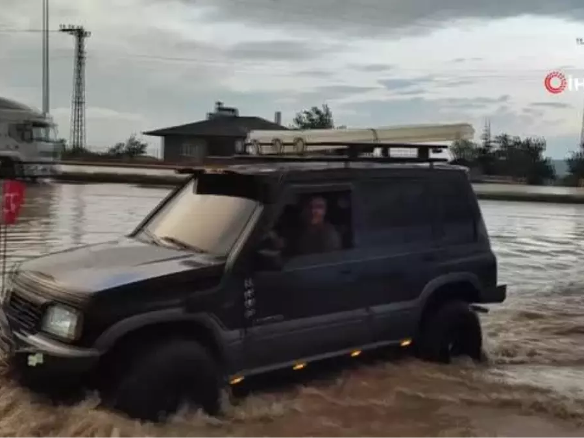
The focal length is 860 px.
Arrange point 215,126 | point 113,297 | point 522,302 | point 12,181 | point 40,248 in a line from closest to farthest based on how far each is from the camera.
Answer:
point 113,297 < point 12,181 < point 522,302 < point 40,248 < point 215,126

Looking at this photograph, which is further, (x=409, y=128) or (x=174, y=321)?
(x=409, y=128)

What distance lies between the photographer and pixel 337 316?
6.34 metres

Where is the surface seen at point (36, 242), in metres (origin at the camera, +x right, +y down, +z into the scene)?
(-4.40, 0.40, 14.88)

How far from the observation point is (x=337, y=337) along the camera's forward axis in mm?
6356

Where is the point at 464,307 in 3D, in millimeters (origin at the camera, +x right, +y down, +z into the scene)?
(1500, 768, 7470)

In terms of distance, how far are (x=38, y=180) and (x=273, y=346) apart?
104 ft

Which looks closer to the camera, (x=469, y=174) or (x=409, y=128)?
(x=469, y=174)

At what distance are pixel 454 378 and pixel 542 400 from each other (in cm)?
72

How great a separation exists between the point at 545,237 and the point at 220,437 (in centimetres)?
1616

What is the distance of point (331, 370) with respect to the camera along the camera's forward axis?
22.6 feet

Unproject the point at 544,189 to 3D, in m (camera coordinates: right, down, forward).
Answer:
(13.44, -1.56, 45.67)

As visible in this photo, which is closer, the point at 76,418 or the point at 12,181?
the point at 76,418

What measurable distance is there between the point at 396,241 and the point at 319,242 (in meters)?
0.86

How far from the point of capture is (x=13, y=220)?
731cm

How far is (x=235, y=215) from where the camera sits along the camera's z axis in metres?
6.11

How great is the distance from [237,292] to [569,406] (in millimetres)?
2963

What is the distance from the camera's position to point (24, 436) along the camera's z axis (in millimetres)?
5118

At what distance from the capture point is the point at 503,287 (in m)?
7.75

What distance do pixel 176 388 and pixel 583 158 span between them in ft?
206

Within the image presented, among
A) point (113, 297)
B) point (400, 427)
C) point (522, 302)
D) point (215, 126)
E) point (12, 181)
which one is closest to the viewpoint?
point (113, 297)

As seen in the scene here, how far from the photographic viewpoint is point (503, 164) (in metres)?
61.7

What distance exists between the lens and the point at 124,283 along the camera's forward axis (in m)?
5.17
